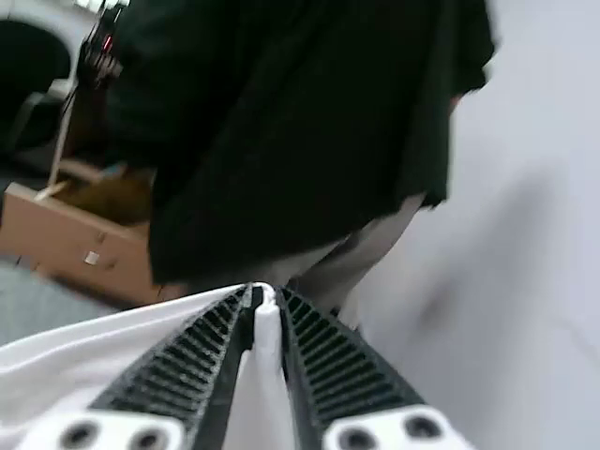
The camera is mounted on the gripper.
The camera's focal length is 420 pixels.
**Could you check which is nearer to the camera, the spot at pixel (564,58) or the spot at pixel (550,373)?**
The spot at pixel (550,373)

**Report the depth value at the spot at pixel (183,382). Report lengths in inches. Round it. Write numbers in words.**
Three inches

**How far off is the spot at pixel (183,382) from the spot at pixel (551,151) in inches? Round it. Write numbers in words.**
Twenty-five inches

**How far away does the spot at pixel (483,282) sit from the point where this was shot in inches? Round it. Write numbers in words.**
Twenty-four inches

